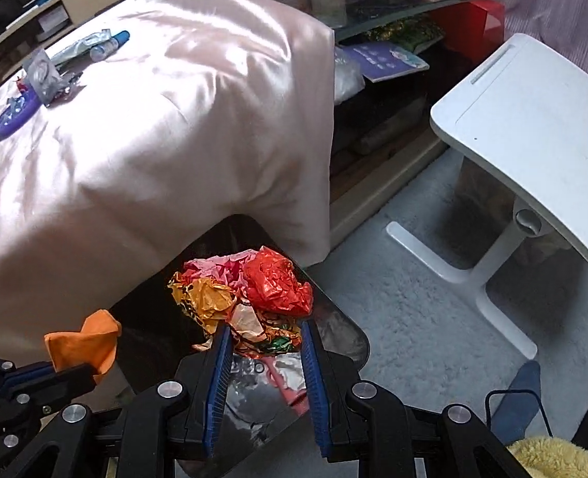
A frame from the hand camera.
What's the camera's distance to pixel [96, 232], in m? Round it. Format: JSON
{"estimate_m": 0.18}
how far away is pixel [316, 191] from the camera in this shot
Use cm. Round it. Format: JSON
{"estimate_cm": 31}
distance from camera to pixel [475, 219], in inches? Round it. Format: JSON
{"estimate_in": 21}
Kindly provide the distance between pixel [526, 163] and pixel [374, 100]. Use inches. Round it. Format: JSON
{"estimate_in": 9}
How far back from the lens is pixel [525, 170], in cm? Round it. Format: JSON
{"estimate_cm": 28}
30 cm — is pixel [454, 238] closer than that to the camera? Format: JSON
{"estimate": false}
